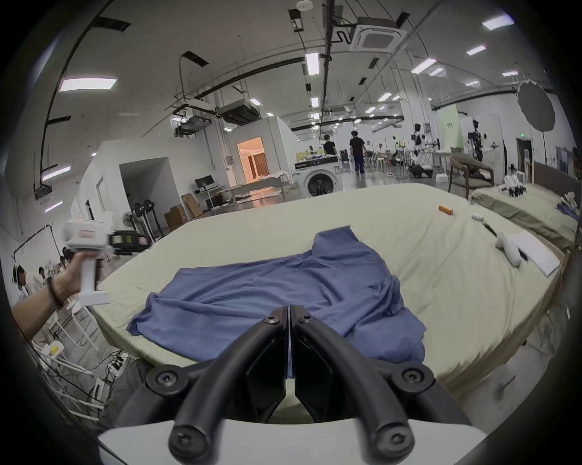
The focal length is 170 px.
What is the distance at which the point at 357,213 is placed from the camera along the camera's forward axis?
0.71m

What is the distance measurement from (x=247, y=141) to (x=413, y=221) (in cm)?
768.6

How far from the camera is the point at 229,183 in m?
6.70

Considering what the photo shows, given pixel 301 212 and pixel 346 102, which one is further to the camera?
pixel 346 102

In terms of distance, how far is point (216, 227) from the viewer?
1043mm

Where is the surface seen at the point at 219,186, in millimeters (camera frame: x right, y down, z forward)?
(-2803, -1812, 6242)

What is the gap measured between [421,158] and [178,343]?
567.1 cm

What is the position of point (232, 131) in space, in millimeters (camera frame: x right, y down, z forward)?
(-2560, -4432, 6401)

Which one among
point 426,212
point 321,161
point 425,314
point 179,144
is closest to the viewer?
point 425,314

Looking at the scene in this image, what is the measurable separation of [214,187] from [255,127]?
3.11 metres

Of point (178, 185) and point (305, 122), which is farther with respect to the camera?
point (305, 122)

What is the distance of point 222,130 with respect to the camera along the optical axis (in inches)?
242.55

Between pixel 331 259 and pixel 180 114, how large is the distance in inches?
272.18

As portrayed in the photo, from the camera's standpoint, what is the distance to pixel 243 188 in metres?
2.33

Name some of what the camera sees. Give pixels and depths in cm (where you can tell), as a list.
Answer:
- white sheet (536, 254)
- pale green table (410, 235): 44.1 cm
- blue short-sleeved shirt (284, 293): 36.2 cm

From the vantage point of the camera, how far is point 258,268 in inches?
18.43

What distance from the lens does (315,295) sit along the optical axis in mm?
323

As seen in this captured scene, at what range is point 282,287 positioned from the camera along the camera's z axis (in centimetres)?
37.9
